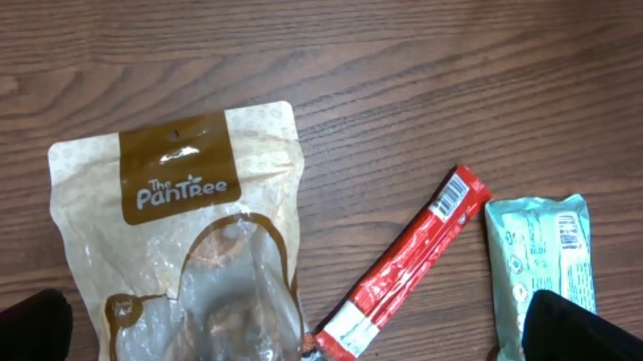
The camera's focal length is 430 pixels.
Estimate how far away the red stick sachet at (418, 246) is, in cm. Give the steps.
Actual size ≈ 15.8 cm
Edge pixels: (330, 353), (476, 177)
Apparent size = √((476 - 330)² + (353 - 177)²) = 229 px
Distance = focal length · actual size / apparent size = 430 · 15.8 / 229 = 29.7 cm
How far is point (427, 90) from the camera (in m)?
0.312
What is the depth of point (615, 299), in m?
0.323
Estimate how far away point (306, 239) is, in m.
0.290
